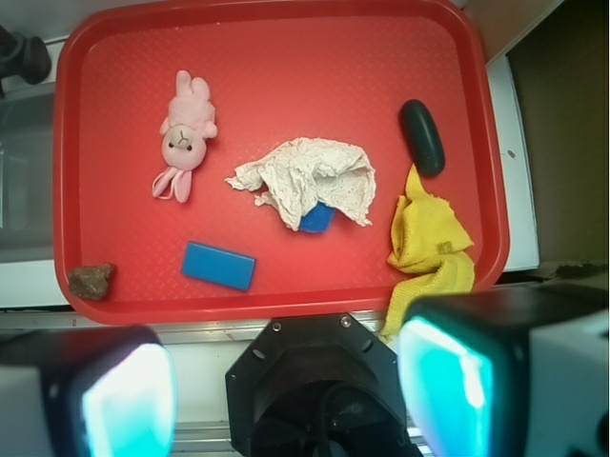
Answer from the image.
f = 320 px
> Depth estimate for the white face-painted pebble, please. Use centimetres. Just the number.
not in this picture
> Tell me how far into the scene point <42, 192> sits, measured from the camera. Use centimetres. Just the number.
28.9
> In three-dimensional space, how far apart are point <383, 53> and the brown rock near <91, 280>, in centimetres? Just the number.
34.4
> Any idea how far point <233, 326> is from point <44, 280>, in centimetres? Just the number.
18.9
> Measure point <389, 267> to the yellow rag near <429, 248>, straight line. Use centimetres. Just the number.
3.9
> Please estimate how far the dark oval pebble near <422, 136> lies from point <388, 202>. Use centimetres. Just the number.
6.6
> How far back from the lens is the white crumpled cloth, in centimetres? Just the number.
25.1
